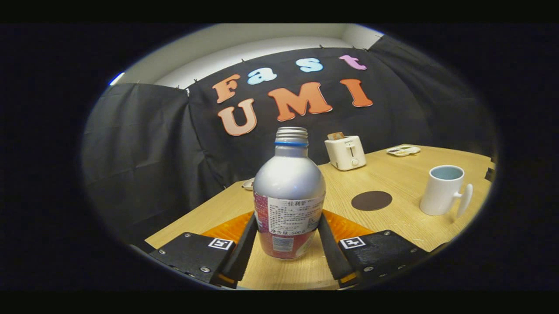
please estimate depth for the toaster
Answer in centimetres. 59.0 centimeters
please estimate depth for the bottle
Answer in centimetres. 10.3 centimeters
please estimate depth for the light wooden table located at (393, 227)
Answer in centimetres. 16.3 centimeters
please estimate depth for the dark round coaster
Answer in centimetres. 28.9 centimeters
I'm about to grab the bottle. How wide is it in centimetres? 6.0 centimeters
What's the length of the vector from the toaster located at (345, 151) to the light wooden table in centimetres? 47.3 centimeters
